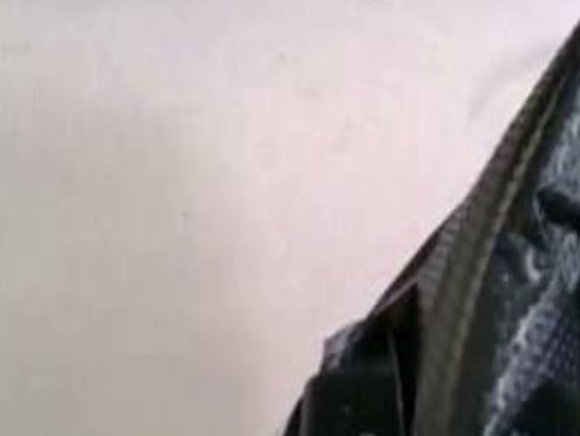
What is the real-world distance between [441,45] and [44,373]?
0.257 metres

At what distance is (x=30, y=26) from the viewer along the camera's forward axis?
323mm

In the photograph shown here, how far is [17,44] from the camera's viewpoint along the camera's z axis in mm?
325

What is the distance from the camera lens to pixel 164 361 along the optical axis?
439mm

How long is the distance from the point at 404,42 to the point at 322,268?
11.4 cm

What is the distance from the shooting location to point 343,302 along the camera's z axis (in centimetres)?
45.8

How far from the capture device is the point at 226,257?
1.348 feet

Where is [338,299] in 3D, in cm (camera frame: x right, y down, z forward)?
(3.1, 3.9, 45.5)

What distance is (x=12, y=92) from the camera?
13.14 inches

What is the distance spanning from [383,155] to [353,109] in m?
0.032

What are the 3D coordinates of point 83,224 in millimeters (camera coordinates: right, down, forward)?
(-101, 4, 375)

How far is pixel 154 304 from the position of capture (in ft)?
1.360

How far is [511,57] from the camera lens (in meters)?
0.398

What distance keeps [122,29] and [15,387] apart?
0.181 meters

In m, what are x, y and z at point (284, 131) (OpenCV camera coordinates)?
(-0.002, -0.031, 0.380)

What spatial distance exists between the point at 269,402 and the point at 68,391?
129mm

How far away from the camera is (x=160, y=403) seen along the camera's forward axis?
0.461m
